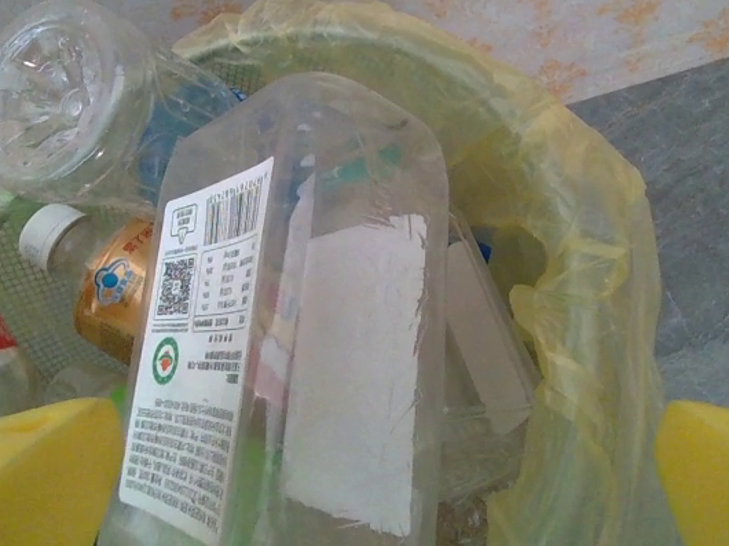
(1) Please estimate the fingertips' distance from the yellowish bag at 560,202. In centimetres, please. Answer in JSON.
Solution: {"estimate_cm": 8.1}
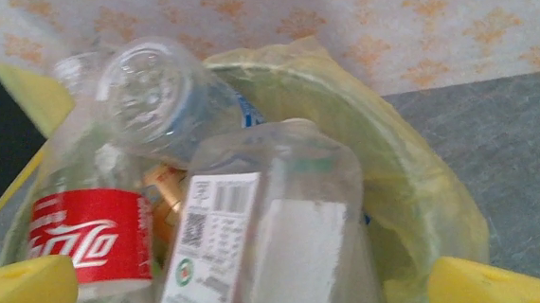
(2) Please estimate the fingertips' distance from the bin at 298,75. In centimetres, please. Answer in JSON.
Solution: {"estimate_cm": 17.9}
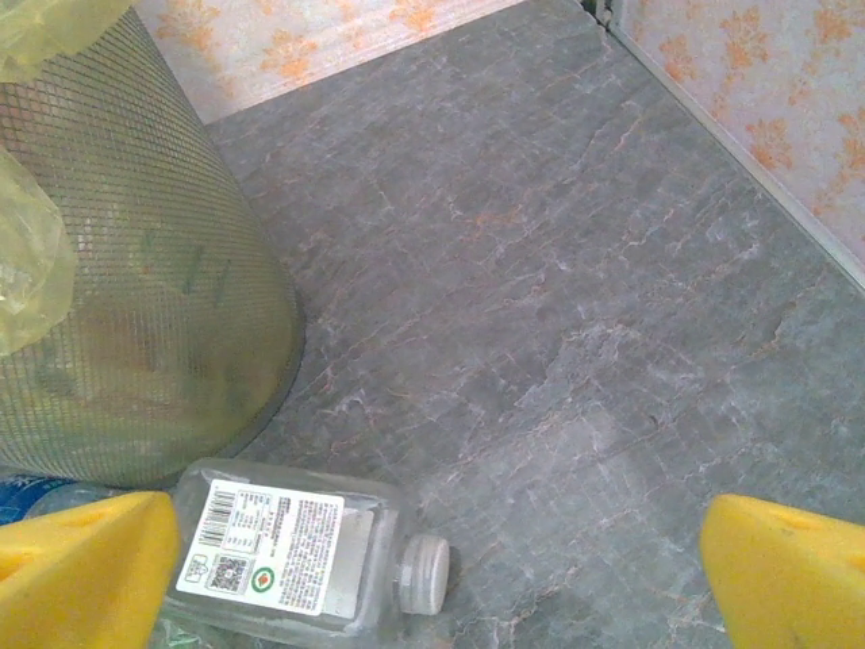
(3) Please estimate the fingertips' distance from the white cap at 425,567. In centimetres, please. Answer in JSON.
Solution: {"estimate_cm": 20.6}
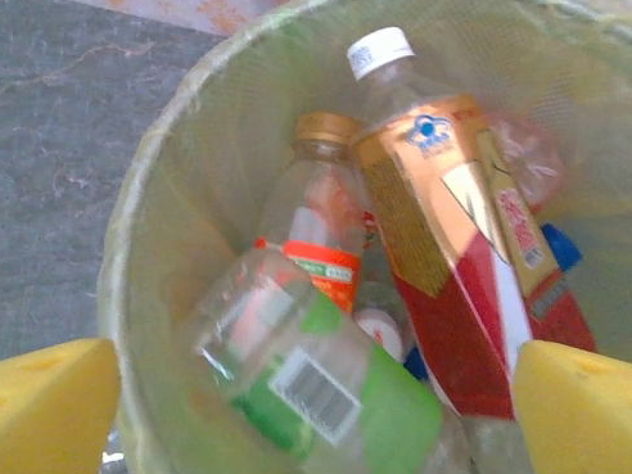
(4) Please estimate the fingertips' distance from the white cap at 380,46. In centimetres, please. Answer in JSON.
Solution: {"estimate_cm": 17.4}
